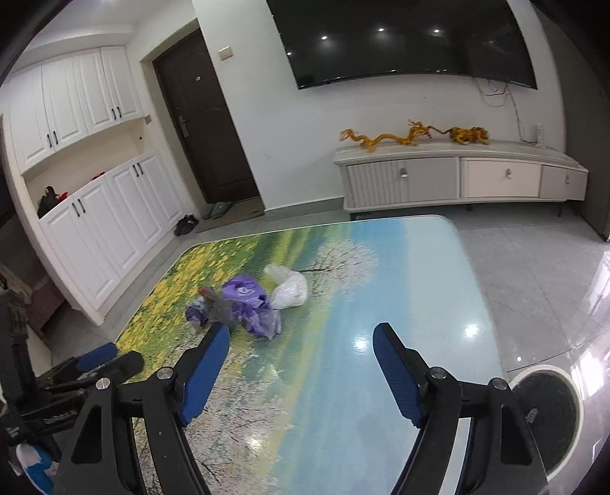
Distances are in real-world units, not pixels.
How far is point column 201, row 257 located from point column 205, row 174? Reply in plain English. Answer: Looks like 2150 mm.
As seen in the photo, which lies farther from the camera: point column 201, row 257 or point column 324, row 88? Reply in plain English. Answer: I'd go with point column 324, row 88.
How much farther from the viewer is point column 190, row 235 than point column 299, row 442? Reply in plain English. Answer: Point column 190, row 235 is 1908 mm farther back.
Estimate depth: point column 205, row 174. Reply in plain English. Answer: The camera is 2233 mm from point column 205, row 174.
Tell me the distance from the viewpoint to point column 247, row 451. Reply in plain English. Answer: Its depth is about 158 mm.
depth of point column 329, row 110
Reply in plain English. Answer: It's 1120 mm away.
